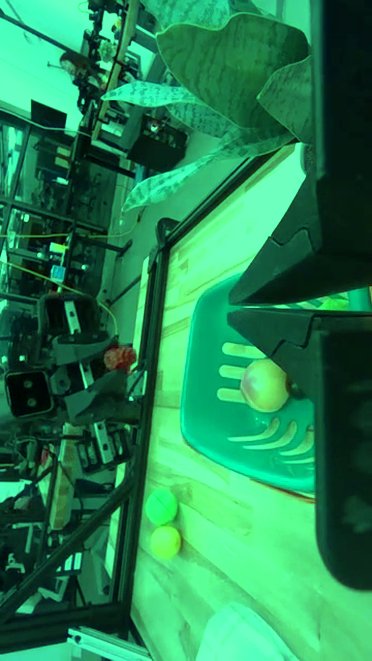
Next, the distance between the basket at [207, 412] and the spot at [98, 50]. approx. 3.73 m
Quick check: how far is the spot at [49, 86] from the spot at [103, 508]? approx. 4.81 m
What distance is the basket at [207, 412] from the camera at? approx. 0.45 m
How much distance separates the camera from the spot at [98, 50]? approx. 2.96 m
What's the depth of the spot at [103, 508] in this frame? approx. 0.75 m
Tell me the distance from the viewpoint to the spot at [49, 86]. approx. 3.93 m
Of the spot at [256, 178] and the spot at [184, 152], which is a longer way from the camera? the spot at [184, 152]
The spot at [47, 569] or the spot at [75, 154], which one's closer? the spot at [47, 569]
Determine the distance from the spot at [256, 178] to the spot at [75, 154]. approx. 3.57 m
